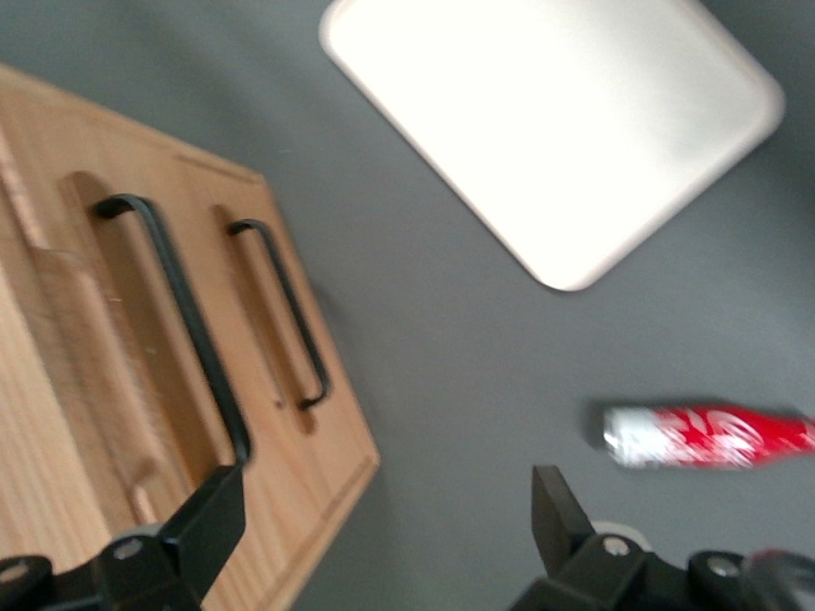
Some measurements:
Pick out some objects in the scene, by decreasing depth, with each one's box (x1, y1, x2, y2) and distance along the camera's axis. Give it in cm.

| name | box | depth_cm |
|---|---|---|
| white tray | [321, 0, 783, 290] | 48.1 |
| red bottle | [604, 404, 815, 468] | 44.2 |
| wooden drawer box | [0, 67, 378, 610] | 23.4 |

